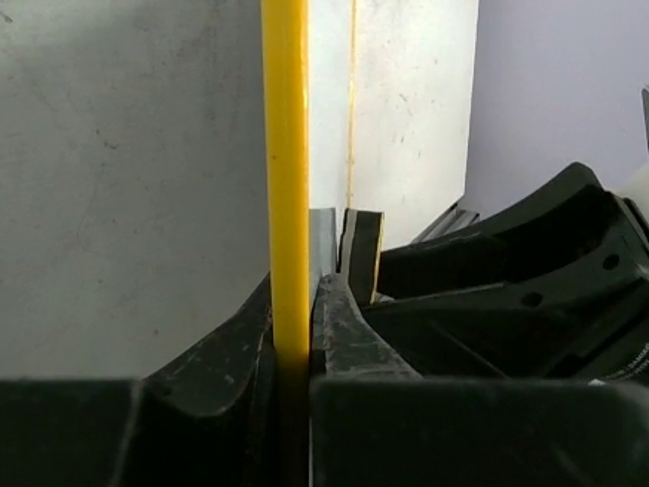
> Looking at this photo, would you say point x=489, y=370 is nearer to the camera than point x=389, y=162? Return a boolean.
true
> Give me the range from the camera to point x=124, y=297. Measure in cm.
23.9 centimeters
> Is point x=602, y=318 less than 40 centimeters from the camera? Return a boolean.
true
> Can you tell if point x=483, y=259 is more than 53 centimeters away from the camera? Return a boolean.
false
